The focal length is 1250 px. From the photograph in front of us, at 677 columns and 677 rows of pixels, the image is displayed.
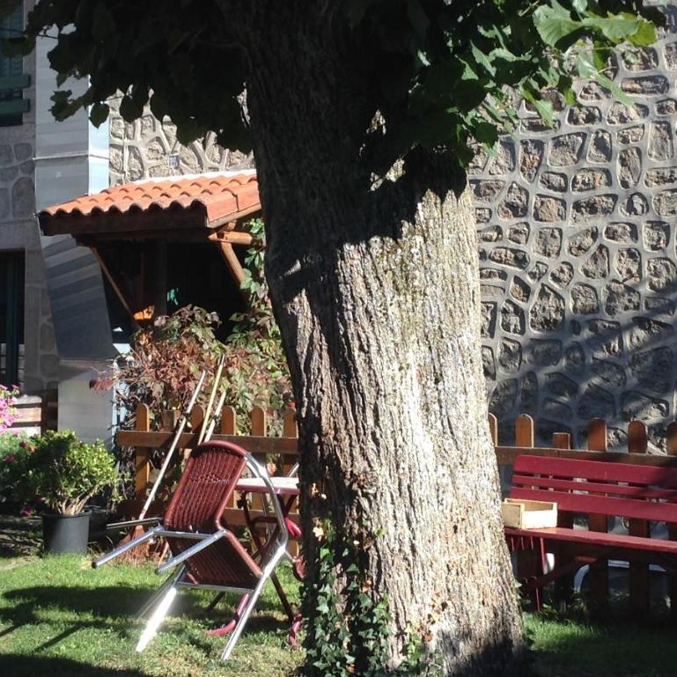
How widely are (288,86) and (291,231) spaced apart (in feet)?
1.67

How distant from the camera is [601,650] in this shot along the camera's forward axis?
19.2 ft

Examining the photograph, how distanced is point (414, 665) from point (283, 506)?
279 cm

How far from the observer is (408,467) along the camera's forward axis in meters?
4.29

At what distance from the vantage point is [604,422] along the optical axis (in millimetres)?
7206

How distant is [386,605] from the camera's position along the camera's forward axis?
13.9ft

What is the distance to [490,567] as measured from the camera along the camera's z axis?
4439mm

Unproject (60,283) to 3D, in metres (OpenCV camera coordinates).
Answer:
(-2.38, -0.47, 10.68)

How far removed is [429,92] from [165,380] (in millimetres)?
5278

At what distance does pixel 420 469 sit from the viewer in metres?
4.30

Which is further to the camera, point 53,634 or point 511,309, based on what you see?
point 511,309

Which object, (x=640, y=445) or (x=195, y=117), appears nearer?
(x=195, y=117)

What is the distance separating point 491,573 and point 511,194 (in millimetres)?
4720

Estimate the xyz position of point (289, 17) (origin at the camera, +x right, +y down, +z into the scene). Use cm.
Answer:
(-17, -113, 435)

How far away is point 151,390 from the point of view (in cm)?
893

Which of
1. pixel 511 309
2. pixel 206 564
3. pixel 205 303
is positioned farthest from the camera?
pixel 205 303

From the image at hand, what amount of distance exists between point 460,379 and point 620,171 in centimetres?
432

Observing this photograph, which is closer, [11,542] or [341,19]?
[341,19]

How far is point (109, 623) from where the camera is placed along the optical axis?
6513mm

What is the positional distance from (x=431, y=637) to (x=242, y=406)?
469 cm

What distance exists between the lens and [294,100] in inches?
171

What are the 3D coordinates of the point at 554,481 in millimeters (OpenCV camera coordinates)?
(1229, 812, 7101)

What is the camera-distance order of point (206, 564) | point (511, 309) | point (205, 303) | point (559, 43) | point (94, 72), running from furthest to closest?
point (205, 303) > point (511, 309) > point (206, 564) > point (94, 72) > point (559, 43)
